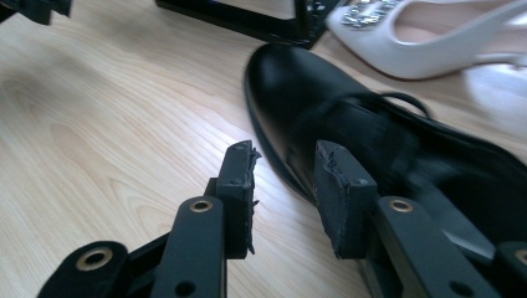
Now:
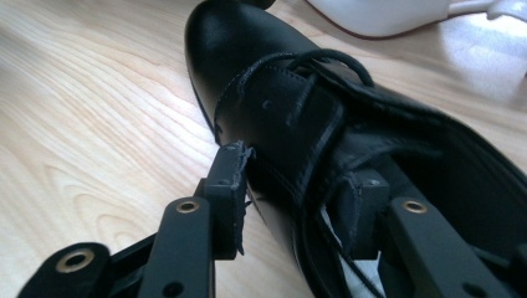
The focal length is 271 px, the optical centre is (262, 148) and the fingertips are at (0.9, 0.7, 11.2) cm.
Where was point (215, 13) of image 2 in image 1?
[272, 55]
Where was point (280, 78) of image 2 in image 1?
[354, 112]
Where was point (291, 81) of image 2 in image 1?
[365, 115]
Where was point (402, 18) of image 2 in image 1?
[433, 64]
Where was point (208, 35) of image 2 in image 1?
[269, 72]
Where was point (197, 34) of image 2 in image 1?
[258, 71]
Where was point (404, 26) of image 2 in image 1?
[434, 71]
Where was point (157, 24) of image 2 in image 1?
[211, 60]
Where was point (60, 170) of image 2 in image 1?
[124, 184]
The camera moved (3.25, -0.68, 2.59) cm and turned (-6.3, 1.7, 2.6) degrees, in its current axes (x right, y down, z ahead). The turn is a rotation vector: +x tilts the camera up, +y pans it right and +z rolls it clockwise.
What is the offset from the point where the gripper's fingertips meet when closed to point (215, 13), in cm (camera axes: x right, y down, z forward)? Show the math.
Match in image 1: (272, 55)
Lens distortion: small
With the camera's turn undone = (272, 55) rotated by (6.3, -1.7, -2.6) degrees = (259, 20)
Disparity in x = 259 - 215 = 44 px
Pixels from centre = 259 - 262 = -3 px
Depth = (focal length * move right - pixels from centre * move ahead) / disparity = (271 * 3.25 - (-3) * 2.59) / 44 = (880.75 - (-7.77)) / 44 = 888.52 / 44 = 20.2 cm
Right of the camera = (x - centre x) * depth / focal length = (215 - 262) * 20.2 / 271 = -3.5 cm
Down from the camera = (y - centre y) * depth / focal length = (13 - 148) * 20.2 / 271 = -10.1 cm
Offset = (right, down, depth) - fingertips = (-3.5, -10.1, 20.2) - (0.9, 0.7, 11.2) = (-4.4, -10.8, 9.0) cm
If I closed now, would that point be between the fingertips? no
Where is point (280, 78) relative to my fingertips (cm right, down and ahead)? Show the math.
Match in image 1: (354, 112)
Lens distortion: small
With the camera's turn undone = (354, 112) rotated by (6.3, -1.7, -2.6) degrees = (345, 78)
Disparity in x = 345 - 280 = 65 px
Pixels from centre = 345 - 262 = 83 px
Depth = (focal length * move right - pixels from centre * move ahead) / disparity = (271 * 3.25 - 83 * 2.59) / 65 = (880.75 - 214.97) / 65 = 665.78 / 65 = 10.2 cm
Right of the camera = (x - centre x) * depth / focal length = (280 - 262) * 10.2 / 271 = 0.7 cm
Down from the camera = (y - centre y) * depth / focal length = (78 - 148) * 10.2 / 271 = -2.6 cm
Offset = (right, down, depth) - fingertips = (0.7, -2.6, 10.2) - (0.9, 0.7, 11.2) = (-0.2, -3.3, -1.0) cm
If I closed now, would that point be between the fingertips? no
